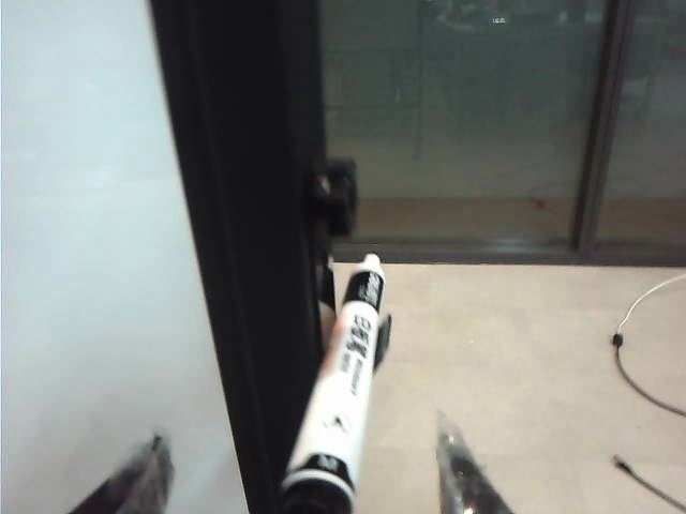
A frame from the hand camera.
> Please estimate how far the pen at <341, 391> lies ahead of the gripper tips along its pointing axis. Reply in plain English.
To be level with the pen at <341, 391>, the gripper must still advance 0.026 metres.
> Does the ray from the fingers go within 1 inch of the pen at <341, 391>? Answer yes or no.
yes
